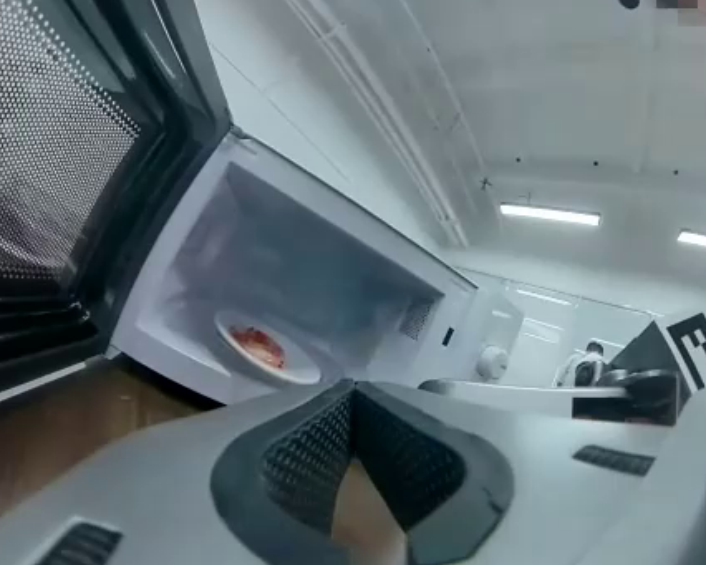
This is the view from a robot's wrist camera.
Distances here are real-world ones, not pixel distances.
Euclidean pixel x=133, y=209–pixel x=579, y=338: 405.2 cm.
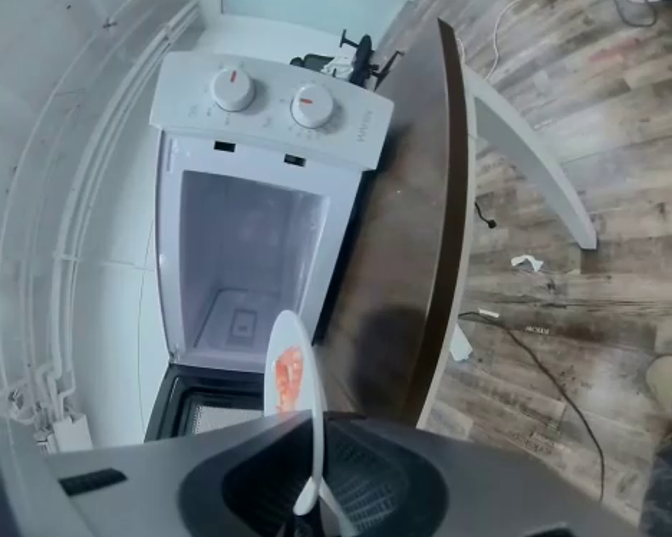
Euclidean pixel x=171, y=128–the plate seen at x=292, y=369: 25.9 cm.
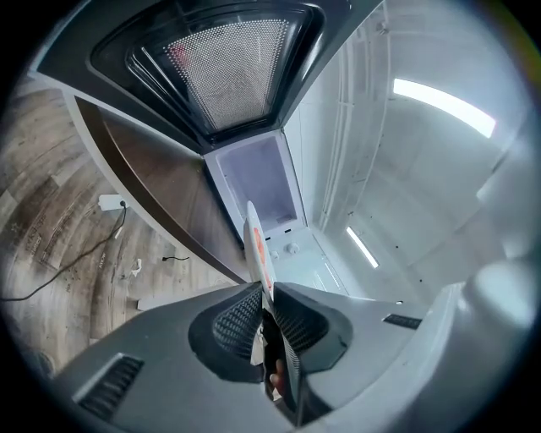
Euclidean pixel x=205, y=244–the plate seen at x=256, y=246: 13.4 cm.
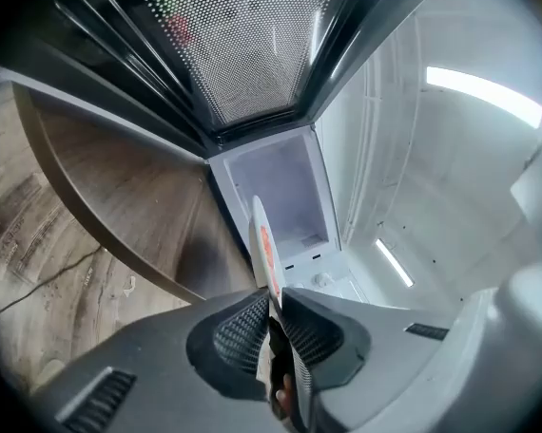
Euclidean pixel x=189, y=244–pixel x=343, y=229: 436.9 cm.
